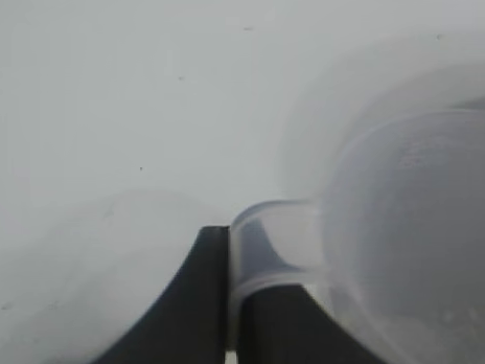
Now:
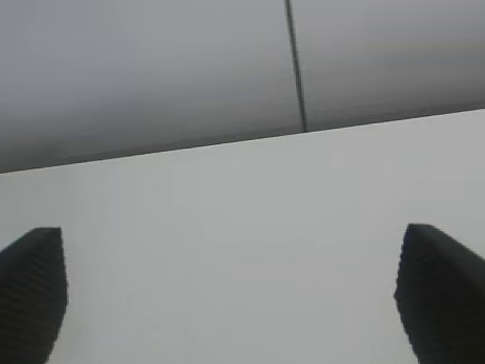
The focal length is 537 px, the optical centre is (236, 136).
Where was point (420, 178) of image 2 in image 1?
[134, 10]
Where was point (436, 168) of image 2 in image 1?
[155, 0]
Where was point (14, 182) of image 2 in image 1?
out of view
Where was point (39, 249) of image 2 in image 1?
on the gripper
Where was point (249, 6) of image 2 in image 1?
out of view
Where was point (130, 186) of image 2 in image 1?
out of view
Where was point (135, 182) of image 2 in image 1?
out of view
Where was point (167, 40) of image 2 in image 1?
out of view
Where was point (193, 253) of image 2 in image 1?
out of view
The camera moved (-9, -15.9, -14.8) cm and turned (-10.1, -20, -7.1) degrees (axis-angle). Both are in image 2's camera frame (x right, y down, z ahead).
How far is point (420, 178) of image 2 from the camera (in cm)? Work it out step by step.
Same point in image 1: (134, 10)
Lens distortion: small
With the camera's turn undone = (134, 10) rotated by (10.1, 20, 7.1) degrees = (347, -97)
Shift in y = -97 - 178 = -275 px
Pixels from centre = -97 - 136 = -233 px
Depth = (focal length * move down - pixels from centre * move ahead) / shift = (537 * (-15.9) - (-233) * (-14.8)) / (-275) = (-8538.3 - 3448.4) / (-275) = -11986.7 / (-275) = 43.6 cm
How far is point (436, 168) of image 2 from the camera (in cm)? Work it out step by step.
Same point in image 1: (155, 0)
Lens distortion: small
With the camera's turn undone = (155, 0) rotated by (10.1, 20, 7.1) degrees = (371, -108)
Shift in y = -108 - 168 = -276 px
Pixels from centre = -108 - 136 = -244 px
Depth = (focal length * move down - pixels from centre * move ahead) / shift = (537 * (-15.9) - (-244) * (-14.8)) / (-276) = (-8538.3 - 3611.2) / (-276) = -12149.5 / (-276) = 44.0 cm
